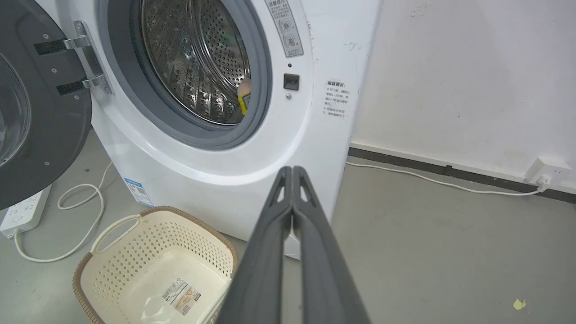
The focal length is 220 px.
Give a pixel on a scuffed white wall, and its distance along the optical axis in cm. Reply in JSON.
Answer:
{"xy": [473, 67], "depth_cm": 63.5}

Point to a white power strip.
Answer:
(24, 215)

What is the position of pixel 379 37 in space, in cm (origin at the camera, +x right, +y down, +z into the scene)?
(29.2, -38.3, 67.8)

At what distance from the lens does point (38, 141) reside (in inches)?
15.94

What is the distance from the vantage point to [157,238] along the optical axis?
1.903 feet

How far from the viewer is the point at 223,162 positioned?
0.472 metres

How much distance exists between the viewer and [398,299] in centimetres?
53.1

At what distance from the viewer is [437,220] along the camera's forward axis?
70.9 centimetres

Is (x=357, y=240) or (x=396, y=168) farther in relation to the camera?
(x=396, y=168)

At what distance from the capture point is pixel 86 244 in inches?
24.77

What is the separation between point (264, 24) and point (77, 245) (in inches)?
31.61

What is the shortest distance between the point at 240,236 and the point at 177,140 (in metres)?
0.300

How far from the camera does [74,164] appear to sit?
92.3 cm

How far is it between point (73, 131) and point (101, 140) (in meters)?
0.130

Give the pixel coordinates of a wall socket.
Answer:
(546,171)

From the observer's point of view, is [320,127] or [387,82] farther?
[387,82]

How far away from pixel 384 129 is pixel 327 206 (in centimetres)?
57.2

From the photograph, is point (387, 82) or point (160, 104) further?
point (387, 82)

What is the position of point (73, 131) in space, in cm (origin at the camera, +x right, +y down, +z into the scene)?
(-43.8, -5.9, 43.9)

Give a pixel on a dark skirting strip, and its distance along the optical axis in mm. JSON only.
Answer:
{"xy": [404, 161], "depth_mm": 886}

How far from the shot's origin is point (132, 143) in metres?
0.515
